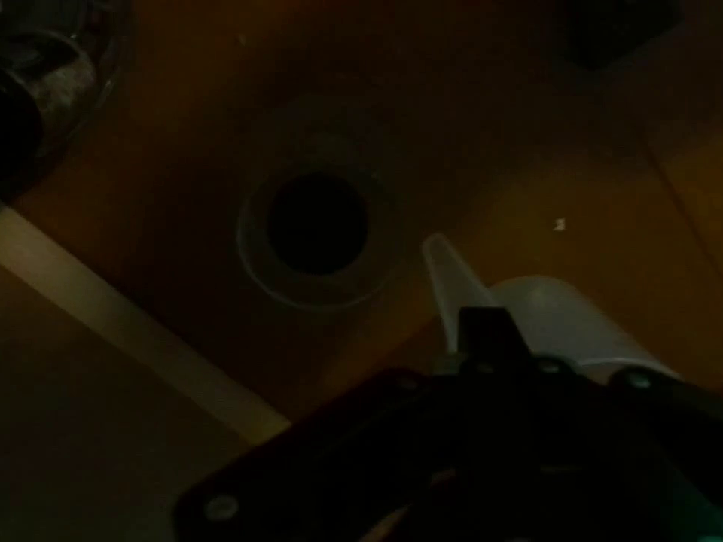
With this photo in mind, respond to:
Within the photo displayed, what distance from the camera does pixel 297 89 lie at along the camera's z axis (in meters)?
0.311

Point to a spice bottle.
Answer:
(317, 223)

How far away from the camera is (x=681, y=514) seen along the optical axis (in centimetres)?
7.3

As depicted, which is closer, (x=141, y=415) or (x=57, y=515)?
(x=57, y=515)

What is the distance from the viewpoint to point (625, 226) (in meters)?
0.356

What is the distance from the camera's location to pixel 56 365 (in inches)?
11.49

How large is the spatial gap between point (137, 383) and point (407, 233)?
18.4 centimetres

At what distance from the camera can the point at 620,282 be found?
0.376 metres

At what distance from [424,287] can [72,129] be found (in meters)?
0.221

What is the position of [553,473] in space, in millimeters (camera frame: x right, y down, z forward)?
(33, 35, 94)

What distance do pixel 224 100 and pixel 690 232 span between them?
30.8 cm

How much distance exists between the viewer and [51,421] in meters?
0.272

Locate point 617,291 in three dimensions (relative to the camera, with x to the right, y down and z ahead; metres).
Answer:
(0.180, 0.014, 0.379)

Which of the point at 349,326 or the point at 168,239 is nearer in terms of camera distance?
the point at 168,239

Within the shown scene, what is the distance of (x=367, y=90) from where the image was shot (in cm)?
31.2

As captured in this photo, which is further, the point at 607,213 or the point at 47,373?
the point at 607,213

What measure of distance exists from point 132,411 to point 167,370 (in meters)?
0.043

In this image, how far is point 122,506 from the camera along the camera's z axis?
27.5cm
